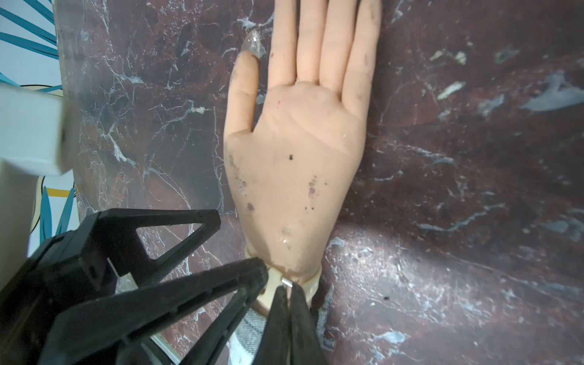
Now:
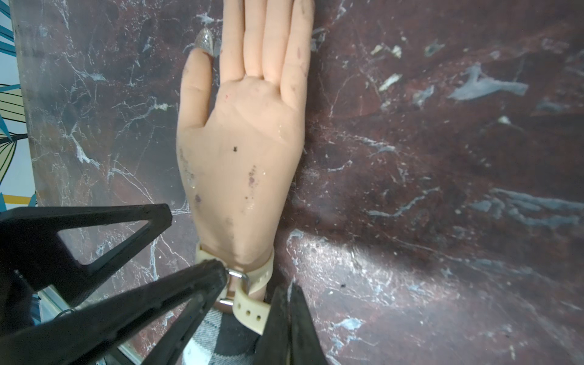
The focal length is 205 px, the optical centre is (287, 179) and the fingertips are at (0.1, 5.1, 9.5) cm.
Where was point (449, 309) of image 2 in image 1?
[509, 333]
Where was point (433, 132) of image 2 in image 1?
[500, 145]
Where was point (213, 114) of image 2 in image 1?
[262, 120]
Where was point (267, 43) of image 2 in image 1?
[327, 48]
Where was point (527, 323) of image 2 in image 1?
out of view
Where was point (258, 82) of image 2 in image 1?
[315, 88]
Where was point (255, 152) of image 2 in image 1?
[315, 161]
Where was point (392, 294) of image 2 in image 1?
[442, 312]
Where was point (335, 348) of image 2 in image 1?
[374, 359]
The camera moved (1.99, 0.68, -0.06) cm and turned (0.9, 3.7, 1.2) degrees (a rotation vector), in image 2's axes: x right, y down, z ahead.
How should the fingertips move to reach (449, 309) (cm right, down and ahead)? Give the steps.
In image 1: (509, 333)
Lens distortion: small
Without the rotation = (509, 333) rotated by (-0.9, -3.7, -1.2) degrees = (487, 324)
Disparity in x = 487 - 449 = 38 px
Pixels from centre = 487 - 287 = 200 px
Depth = (focal length * move right - pixels from centre * move ahead) / disparity = (205 * 1.99 - 200 * (-0.06)) / 38 = (407.95 - (-12)) / 38 = 419.95 / 38 = 11.1 cm
Right of the camera: about 8.8 cm
Down from the camera: about 6.6 cm
Offset = (right, down, depth) - fingertips = (8.8, 6.6, 11.1) - (0.1, 5.1, 9.5) = (8.7, 1.5, 1.6) cm
Would the fingertips close on that exact spot? no
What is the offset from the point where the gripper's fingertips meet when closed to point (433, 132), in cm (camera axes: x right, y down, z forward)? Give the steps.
In image 1: (500, 145)
Lens distortion: small
Without the rotation = (500, 145) rotated by (-0.9, -3.7, -1.2) degrees = (473, 146)
Disparity in x = 473 - 433 = 40 px
Pixels from centre = 473 - 287 = 186 px
Depth = (focal length * move right - pixels from centre * move ahead) / disparity = (205 * 1.99 - 186 * (-0.06)) / 40 = (407.95 - (-11.16)) / 40 = 419.11 / 40 = 10.5 cm
Right of the camera: about 7.5 cm
Down from the camera: about -2.2 cm
Offset = (right, down, depth) - fingertips = (7.5, -2.2, 10.5) - (0.1, 5.1, 9.5) = (7.4, -7.3, 1.0) cm
Would the fingertips close on that exact spot? no
